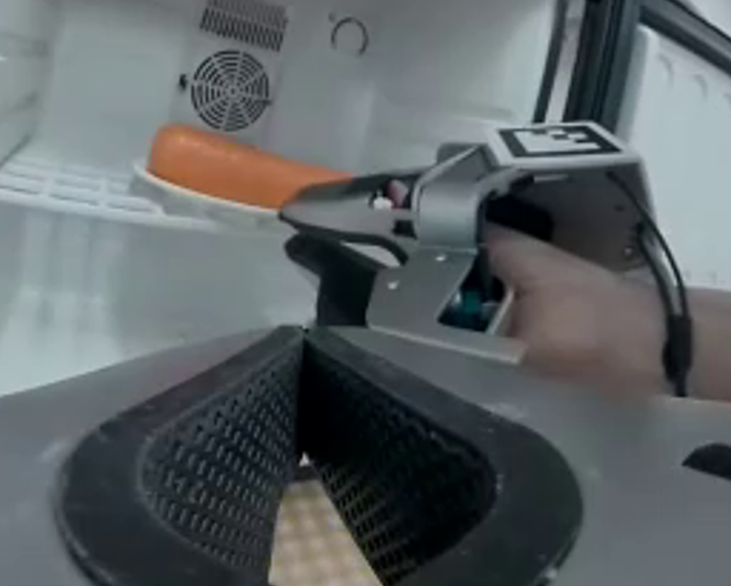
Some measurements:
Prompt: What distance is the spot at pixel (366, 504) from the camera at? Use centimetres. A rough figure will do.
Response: 10 centimetres

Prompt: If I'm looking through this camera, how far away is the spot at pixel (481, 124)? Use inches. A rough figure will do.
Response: 14 inches

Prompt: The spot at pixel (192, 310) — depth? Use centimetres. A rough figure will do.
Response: 47 centimetres

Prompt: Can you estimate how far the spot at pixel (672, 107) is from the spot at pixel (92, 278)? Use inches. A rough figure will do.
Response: 22 inches

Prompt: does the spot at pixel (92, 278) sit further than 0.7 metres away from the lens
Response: no

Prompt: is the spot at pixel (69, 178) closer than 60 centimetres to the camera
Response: yes

